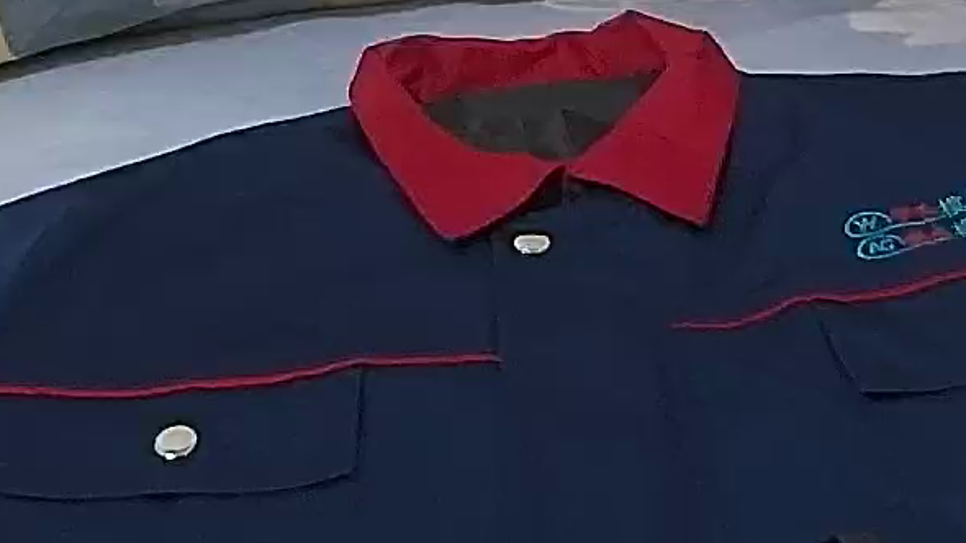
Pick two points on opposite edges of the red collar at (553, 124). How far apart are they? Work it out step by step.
True size ~ 16.0 cm
Opposite edges: (366, 137), (733, 113)
Size in the image = sqrt((733 - 366)**2 + (137 - 113)**2) = 368 px
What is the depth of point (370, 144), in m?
0.448
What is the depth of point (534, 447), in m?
0.285
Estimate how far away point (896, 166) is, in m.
0.370
